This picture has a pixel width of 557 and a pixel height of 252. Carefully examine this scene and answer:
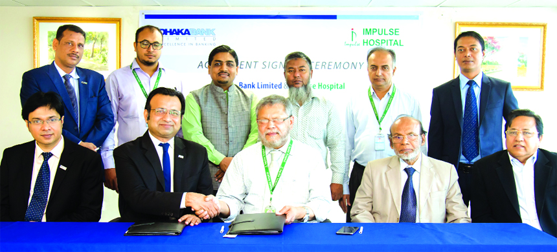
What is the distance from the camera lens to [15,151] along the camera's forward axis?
8.13 ft

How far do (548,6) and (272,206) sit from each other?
490cm

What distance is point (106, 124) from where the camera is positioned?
3.14 meters

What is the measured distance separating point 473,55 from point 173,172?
264 cm

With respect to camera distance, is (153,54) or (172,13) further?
(172,13)

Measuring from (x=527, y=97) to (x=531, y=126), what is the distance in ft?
9.54

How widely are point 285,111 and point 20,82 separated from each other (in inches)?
176

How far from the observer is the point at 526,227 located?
1798 mm

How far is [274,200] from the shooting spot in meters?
2.32

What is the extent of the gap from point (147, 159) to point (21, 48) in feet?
12.8

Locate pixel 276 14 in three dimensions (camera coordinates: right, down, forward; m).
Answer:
(-0.02, -1.52, 4.83)

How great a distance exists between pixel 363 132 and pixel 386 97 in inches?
15.6

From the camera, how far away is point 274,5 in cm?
479

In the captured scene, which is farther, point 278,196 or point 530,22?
point 530,22

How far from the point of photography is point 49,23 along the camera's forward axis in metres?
4.83

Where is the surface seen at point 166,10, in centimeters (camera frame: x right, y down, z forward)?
(-152, -158, 484)

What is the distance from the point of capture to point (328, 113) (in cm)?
325

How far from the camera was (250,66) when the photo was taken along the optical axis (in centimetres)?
486

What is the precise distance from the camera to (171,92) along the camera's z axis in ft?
8.25

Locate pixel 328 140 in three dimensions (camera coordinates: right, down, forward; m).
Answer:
(0.46, 0.13, 3.26)

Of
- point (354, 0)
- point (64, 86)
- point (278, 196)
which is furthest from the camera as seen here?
point (354, 0)

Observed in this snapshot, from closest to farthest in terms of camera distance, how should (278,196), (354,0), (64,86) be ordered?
(278,196) < (64,86) < (354,0)

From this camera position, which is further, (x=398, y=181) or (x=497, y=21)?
(x=497, y=21)
